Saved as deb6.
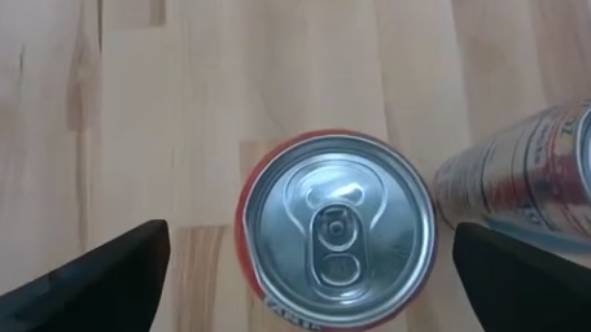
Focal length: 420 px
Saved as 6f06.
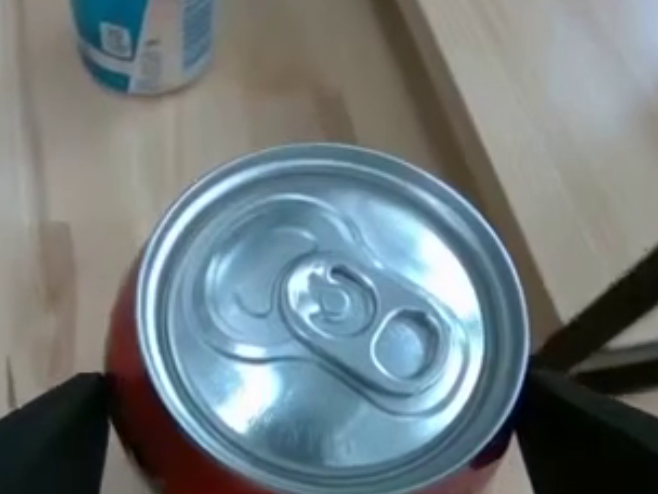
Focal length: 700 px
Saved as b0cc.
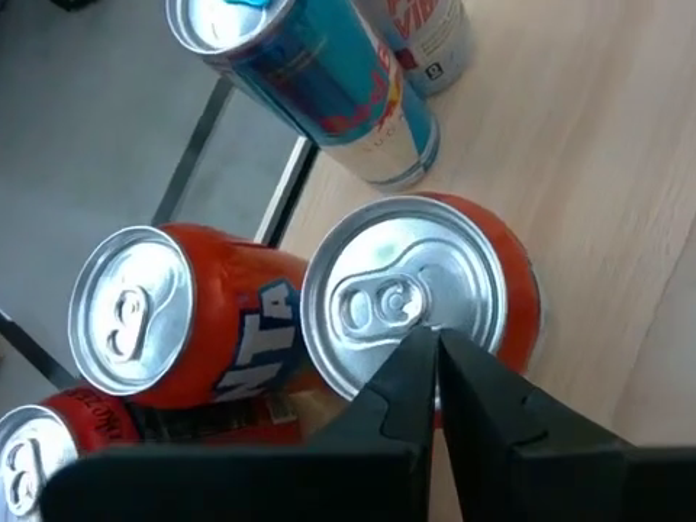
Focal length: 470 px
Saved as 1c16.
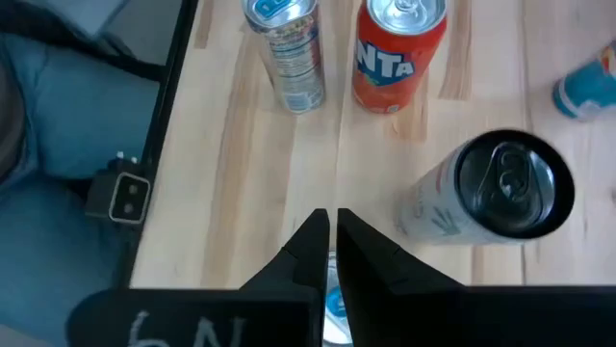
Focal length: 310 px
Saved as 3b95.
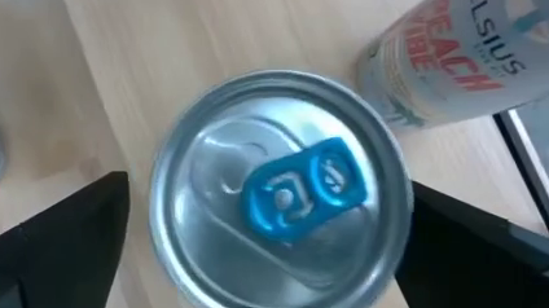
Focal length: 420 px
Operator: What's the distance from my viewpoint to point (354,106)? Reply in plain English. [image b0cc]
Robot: Along the camera's viewing axis, point (354,106) is 7.0 inches out.
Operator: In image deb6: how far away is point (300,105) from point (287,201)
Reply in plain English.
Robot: Point (287,201) and point (300,105) are 5.5 inches apart.
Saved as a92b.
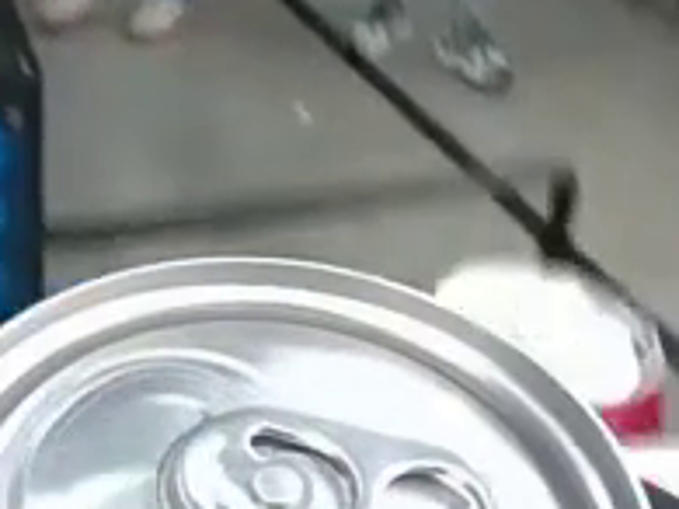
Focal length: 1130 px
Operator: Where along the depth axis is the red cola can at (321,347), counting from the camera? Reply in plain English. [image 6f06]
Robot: The depth of the red cola can at (321,347) is 3.7 inches.
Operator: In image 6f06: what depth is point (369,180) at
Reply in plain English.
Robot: Looking through the camera, point (369,180) is about 4.3 inches away.
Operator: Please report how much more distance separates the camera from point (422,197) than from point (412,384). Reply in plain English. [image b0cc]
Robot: How much farther point (422,197) is than point (412,384) from the camera: 1.8 inches.
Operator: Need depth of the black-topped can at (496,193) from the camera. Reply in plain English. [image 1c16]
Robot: The black-topped can at (496,193) has a depth from the camera of 5.8 inches.
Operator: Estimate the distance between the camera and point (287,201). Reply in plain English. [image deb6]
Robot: The distance from the camera to point (287,201) is 4.7 inches.
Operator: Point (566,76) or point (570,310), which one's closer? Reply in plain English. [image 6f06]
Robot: Checking point (570,310) against point (566,76), the one with less depth is point (570,310).
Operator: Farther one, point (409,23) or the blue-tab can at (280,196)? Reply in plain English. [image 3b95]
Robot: Of point (409,23) and the blue-tab can at (280,196), the more remote from the camera is point (409,23).
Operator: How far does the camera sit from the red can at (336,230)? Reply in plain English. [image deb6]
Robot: The distance from the camera to the red can at (336,230) is 4.7 inches.
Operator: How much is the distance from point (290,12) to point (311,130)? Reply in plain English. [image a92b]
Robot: Straight-line distance, point (290,12) to point (311,130): 33.4 inches.
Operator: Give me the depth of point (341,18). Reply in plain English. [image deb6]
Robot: Point (341,18) sits 10.2 inches from the camera.
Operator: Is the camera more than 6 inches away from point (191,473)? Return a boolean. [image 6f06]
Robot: False
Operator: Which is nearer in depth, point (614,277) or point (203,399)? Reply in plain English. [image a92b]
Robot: Weighing point (614,277) against point (203,399) for camera distance, the nearer is point (203,399).
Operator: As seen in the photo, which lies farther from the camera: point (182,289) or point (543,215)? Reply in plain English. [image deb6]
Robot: Between point (182,289) and point (543,215), the greater distance from the camera belongs to point (182,289).
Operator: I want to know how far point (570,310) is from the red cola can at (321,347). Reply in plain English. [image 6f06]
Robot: Between point (570,310) and the red cola can at (321,347), the distance is 4.7 inches.
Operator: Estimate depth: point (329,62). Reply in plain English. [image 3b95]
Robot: The camera's distance to point (329,62) comes out to 9.1 inches.
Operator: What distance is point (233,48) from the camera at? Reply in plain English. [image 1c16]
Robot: Judging by eye, point (233,48) is 14.0 inches from the camera.
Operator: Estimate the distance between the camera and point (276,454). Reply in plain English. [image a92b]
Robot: The z-distance from the camera to point (276,454) is 3.3 inches.
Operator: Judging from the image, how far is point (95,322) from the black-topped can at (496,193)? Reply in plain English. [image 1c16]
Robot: The segment joining point (95,322) and the black-topped can at (496,193) has a length of 6.3 inches.
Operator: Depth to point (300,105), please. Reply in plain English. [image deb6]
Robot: The image puts point (300,105) at a depth of 9.9 inches.
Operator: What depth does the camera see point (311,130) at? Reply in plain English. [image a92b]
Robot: The z-distance from the camera to point (311,130) is 109.8 inches.
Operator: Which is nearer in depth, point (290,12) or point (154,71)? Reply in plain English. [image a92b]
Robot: Comparing how far point (290,12) and point (154,71) are from the camera, the nearer is point (154,71).
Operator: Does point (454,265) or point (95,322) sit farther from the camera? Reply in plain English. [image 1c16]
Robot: Out of point (454,265) and point (95,322), the one further from the camera is point (454,265).
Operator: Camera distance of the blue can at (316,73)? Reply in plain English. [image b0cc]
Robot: The blue can at (316,73) appears at a camera distance of 6.1 inches.
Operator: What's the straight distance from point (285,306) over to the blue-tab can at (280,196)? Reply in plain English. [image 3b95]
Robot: The Euclidean distance from point (285,306) to the blue-tab can at (280,196) measures 0.8 inches.
